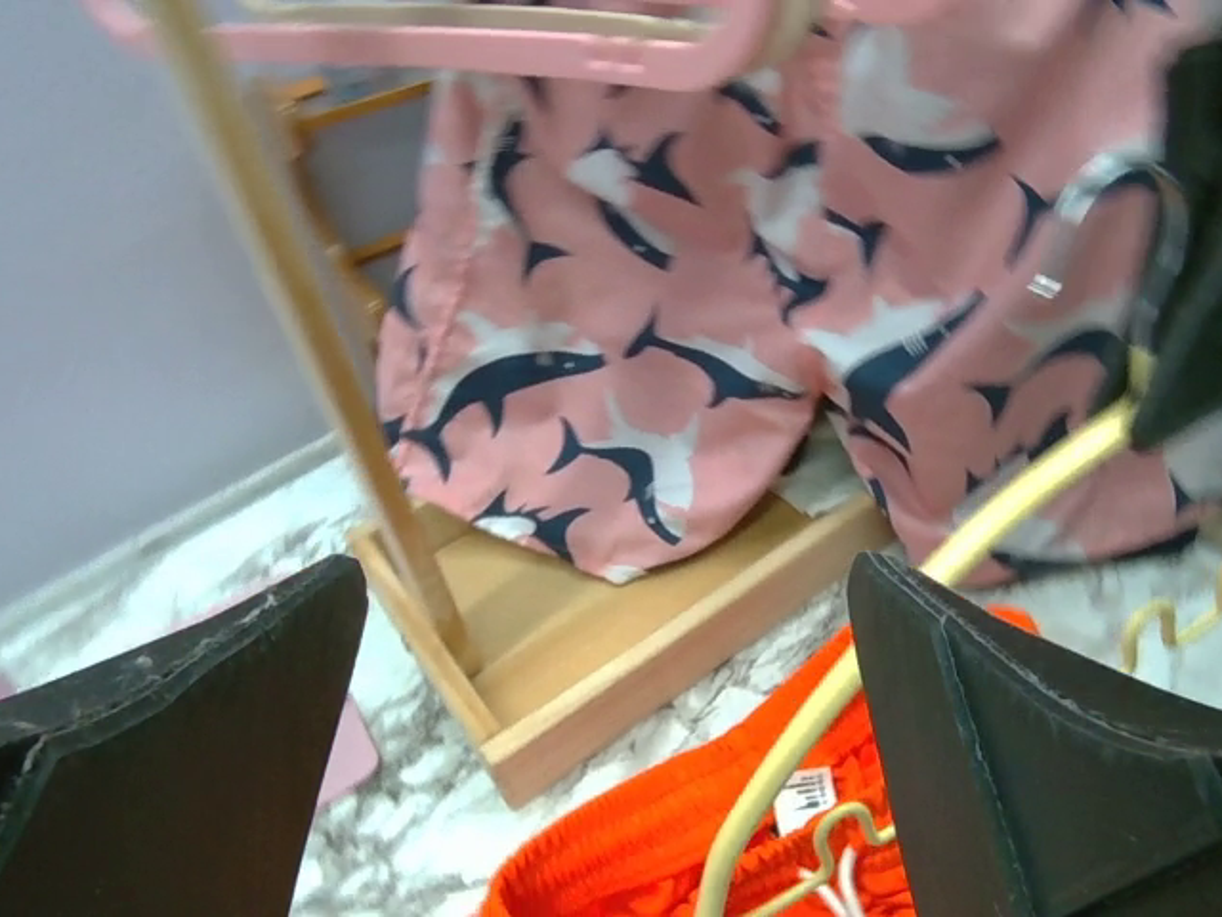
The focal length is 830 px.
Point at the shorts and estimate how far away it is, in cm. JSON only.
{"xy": [707, 266], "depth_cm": 56.9}
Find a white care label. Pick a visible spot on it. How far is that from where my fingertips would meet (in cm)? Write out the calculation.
Where the fingertips would meet: pixel (610, 573), depth ~ 14.9 cm
White care label: pixel (808, 803), depth ~ 39.9 cm
Ahead = object depth - fingertip depth = 39.9 - 14.9 = 25.0 cm
Right of the fingertips ~ 8.3 cm
Down from the fingertips ~ 14.3 cm
Distance = sqrt(ahead**2 + right**2 + down**2) = sqrt(25.0**2 + 8.3**2 + 14.3**2) = 30.0 cm
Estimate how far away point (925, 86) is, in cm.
40.6
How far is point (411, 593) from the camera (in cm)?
49.9
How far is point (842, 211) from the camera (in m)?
0.489
